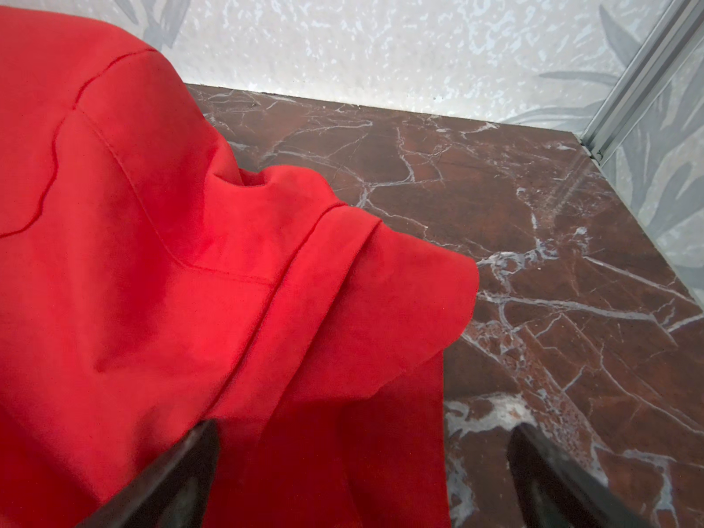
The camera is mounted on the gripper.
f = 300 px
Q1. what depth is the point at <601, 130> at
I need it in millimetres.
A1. About 387 millimeters

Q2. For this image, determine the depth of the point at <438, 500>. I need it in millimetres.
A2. About 136 millimeters

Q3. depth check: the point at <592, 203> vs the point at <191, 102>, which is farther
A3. The point at <592, 203>

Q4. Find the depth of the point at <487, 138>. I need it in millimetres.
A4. About 345 millimeters

